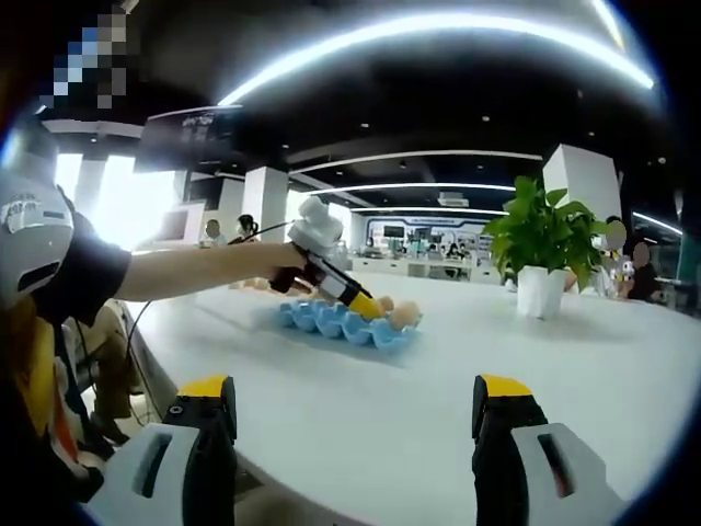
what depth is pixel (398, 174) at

Depth: 4.70m.

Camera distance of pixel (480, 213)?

Somewhere near 5.25m.

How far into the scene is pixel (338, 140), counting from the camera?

Pixel (338, 140) sits about 3.28m away.

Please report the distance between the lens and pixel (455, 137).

Looks like 2.79m.

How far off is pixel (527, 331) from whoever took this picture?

Estimated at 0.37m.

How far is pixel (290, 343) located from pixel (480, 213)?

Looks like 6.16m.

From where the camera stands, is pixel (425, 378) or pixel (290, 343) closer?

Pixel (425, 378) is closer.

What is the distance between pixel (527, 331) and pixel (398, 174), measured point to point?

Around 4.90m, point to point.

